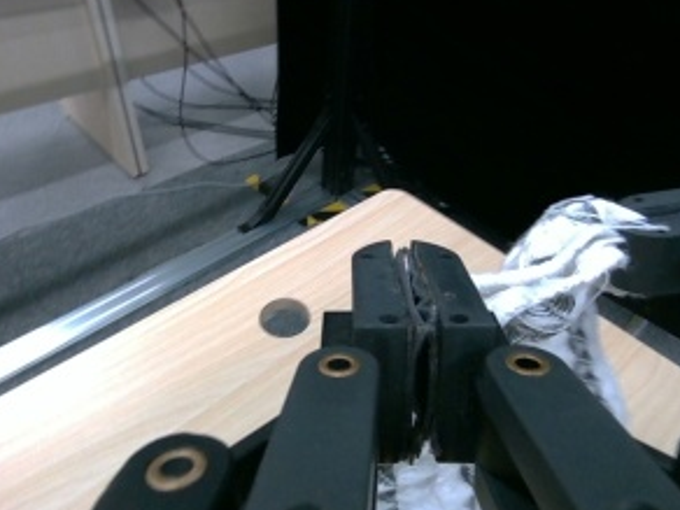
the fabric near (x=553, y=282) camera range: 0.12 metres
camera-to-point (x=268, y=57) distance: 2.31 metres
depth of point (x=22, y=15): 1.22 metres
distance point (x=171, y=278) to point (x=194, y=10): 0.80 metres
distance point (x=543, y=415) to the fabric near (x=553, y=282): 0.07 metres
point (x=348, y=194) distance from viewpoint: 1.70 metres
